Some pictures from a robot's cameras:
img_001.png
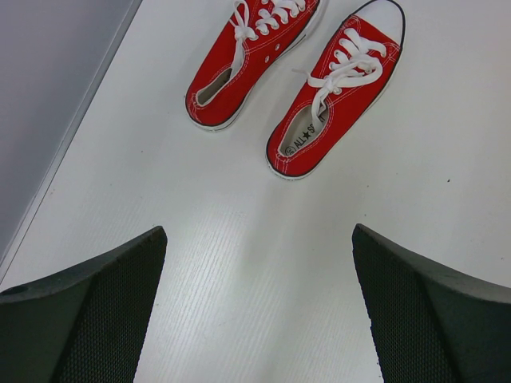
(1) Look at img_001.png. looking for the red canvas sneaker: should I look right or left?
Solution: right
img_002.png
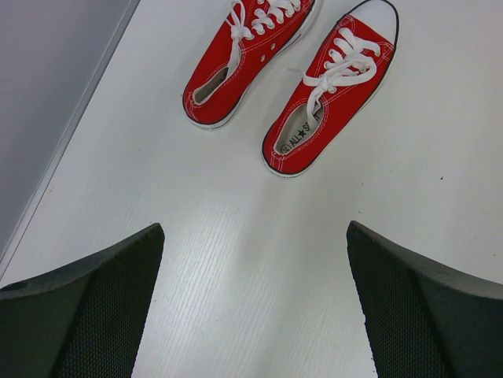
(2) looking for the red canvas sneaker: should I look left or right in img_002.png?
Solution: right
